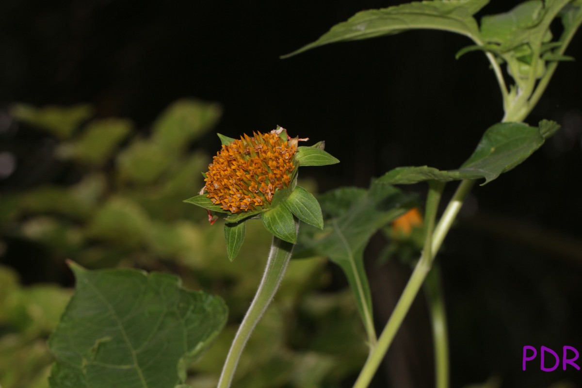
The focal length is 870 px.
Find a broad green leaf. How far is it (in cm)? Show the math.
Location: (485, 156)
Opposite edges: (378, 181), (558, 127)
Size in pixels = sqrt((558 - 378)^2 + (181 - 127)^2) = 188 px
Actual size ≈ 6.0 cm
Distance = focal length * actual size / size in pixels = 870 * 6.0 / 188 = 27.8 cm
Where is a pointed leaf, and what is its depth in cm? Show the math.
Location: (353, 233)
Opposite edges: (363, 323), (373, 183)
Size in pixels = sqrt((373 - 363)^2 + (323 - 183)^2) = 140 px
Actual size ≈ 5.7 cm
Distance = focal length * actual size / size in pixels = 870 * 5.7 / 140 = 35.4 cm
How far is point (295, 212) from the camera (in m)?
0.259
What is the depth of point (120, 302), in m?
0.315
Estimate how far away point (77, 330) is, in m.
0.310
